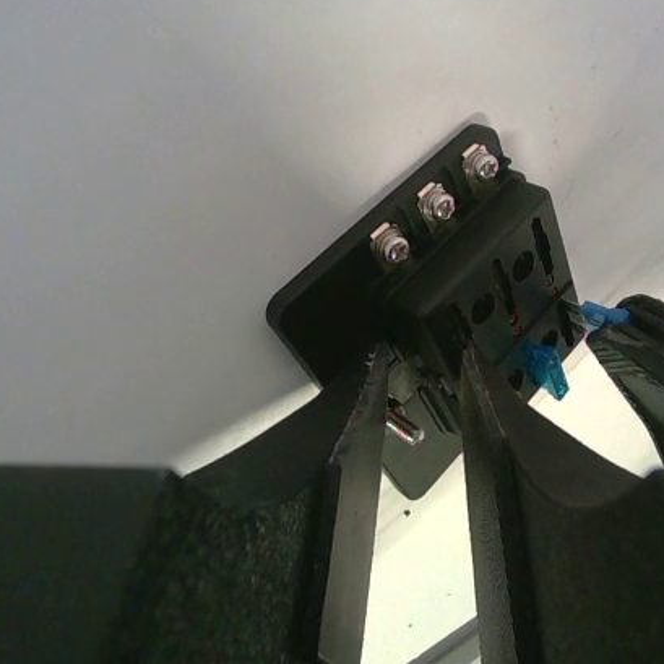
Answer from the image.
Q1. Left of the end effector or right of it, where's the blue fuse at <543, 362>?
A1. right

